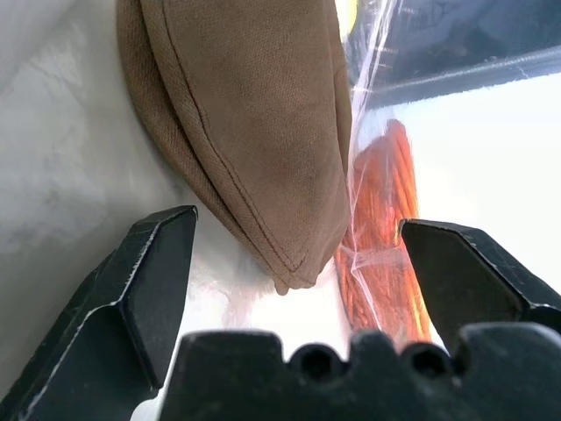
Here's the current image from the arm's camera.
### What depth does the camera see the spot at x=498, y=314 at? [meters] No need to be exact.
~0.06 meters

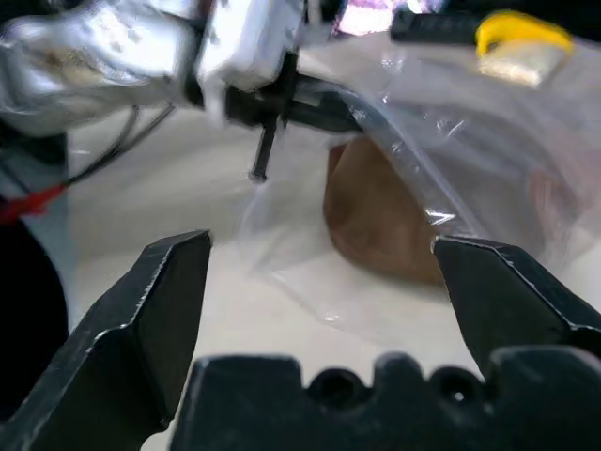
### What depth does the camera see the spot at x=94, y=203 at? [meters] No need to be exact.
~0.33 meters

